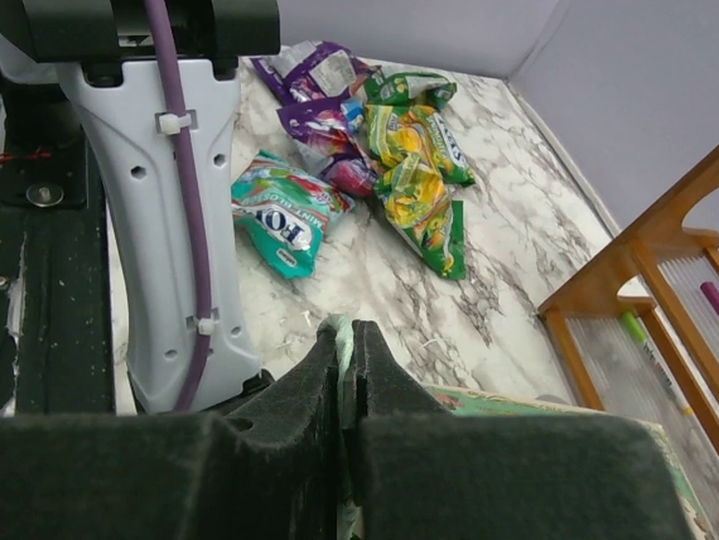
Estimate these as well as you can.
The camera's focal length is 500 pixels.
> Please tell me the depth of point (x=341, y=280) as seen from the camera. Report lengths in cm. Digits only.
54.2
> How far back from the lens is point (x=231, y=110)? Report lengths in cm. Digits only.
21.0
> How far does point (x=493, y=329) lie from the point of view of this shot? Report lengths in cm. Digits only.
57.3
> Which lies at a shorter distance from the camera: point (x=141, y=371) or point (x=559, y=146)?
point (x=141, y=371)
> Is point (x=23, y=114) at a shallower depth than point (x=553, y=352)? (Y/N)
Y
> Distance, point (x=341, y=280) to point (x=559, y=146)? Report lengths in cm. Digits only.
56.2
